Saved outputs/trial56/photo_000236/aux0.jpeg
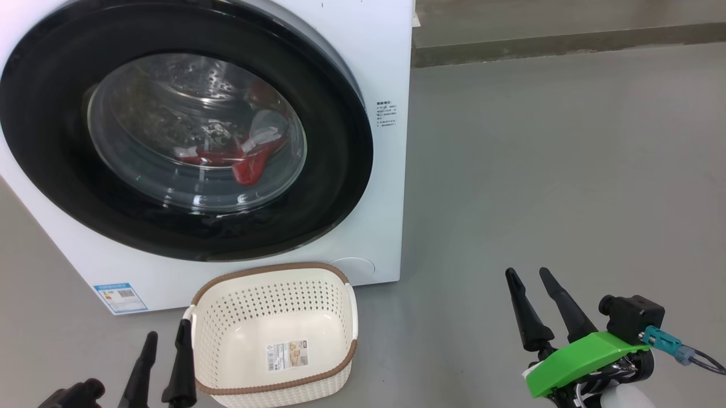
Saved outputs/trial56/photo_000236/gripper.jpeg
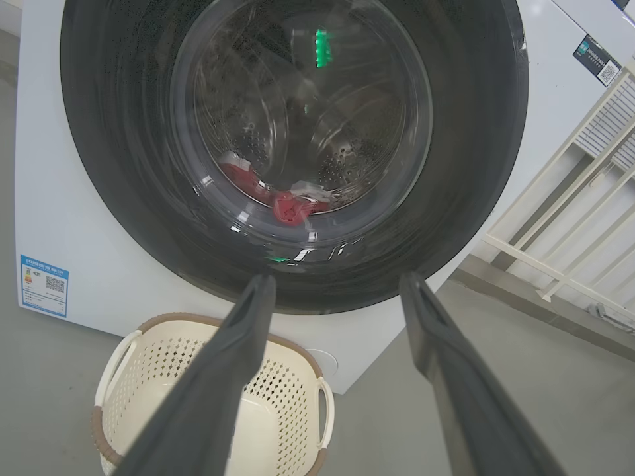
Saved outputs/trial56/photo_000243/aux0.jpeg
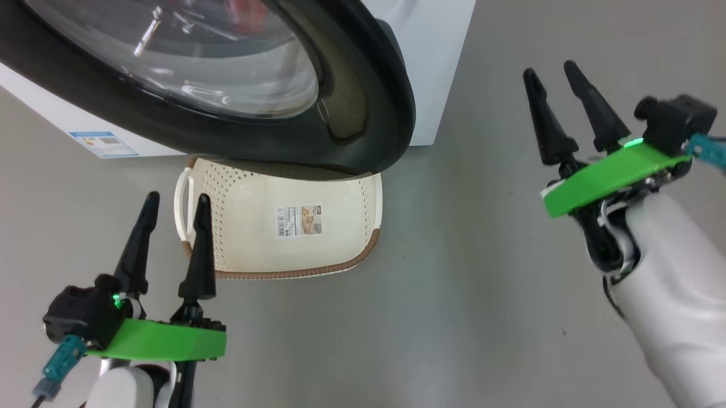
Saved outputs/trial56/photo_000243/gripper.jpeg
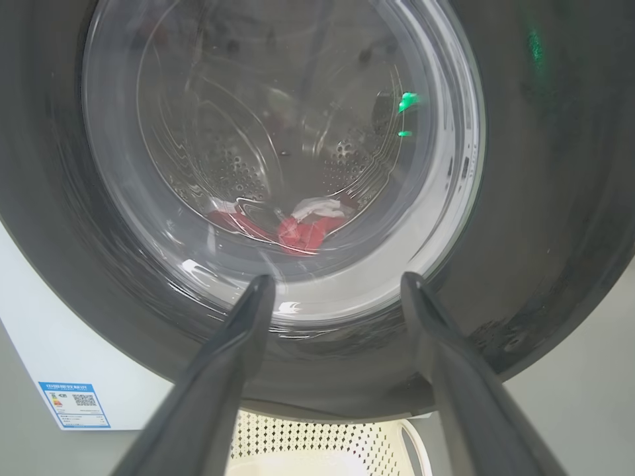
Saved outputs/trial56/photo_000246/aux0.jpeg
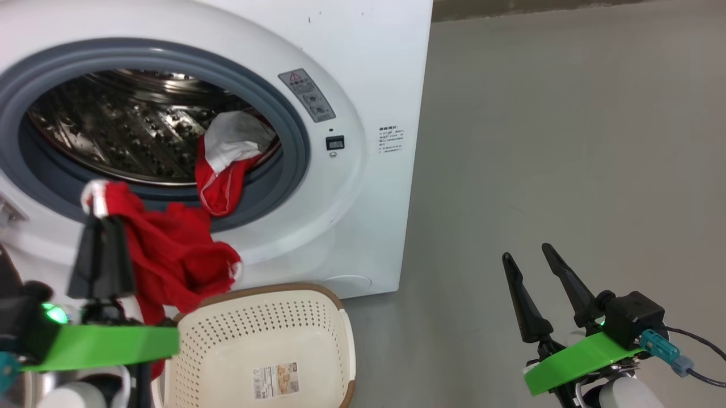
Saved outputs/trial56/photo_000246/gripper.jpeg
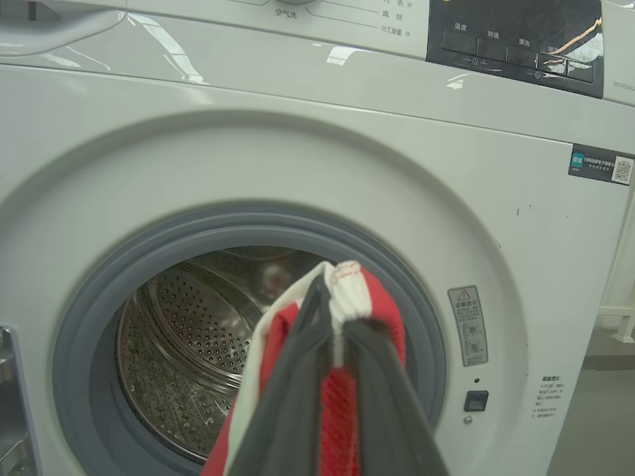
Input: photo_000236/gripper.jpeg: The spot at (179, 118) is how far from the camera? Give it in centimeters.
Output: 41.5 cm.
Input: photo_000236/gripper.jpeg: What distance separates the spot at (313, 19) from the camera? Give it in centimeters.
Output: 37.8 cm.
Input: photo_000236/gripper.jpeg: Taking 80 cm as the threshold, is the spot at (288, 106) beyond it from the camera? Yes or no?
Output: No.
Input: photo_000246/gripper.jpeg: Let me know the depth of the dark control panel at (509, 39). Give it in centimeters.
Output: 22.3 cm.
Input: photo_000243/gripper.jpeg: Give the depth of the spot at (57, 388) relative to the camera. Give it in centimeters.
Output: 44.1 cm.
